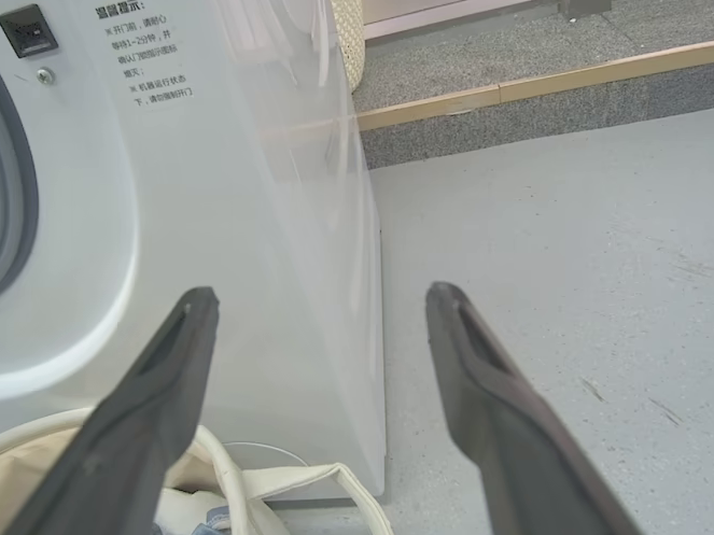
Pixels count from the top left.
1. The point at <626, 24>: less than 400 millimetres from camera? Write 1 for yes and 0 for no.
0
2. Which one's further back, the point at <512, 55> or the grey rubber seal at <0, 196>? Tell me briefly.
The point at <512, 55> is the farther one.
3. What's the depth to the point at <190, 402>? Tell me briefly.
Depth: 89 millimetres.
4. how about the point at <130, 99>, is it farther than 540 millimetres from the camera
Write 1 for yes and 0 for no.
0
5. Could you tell me how far apart the grey rubber seal at <0, 196> and the point at <322, 134> really are? Tell me briefly.
About 235 millimetres.
6. Which of the point at <16, 255> and the point at <322, 134> is at the front, depth-wise? Tell me briefly.
the point at <16, 255>
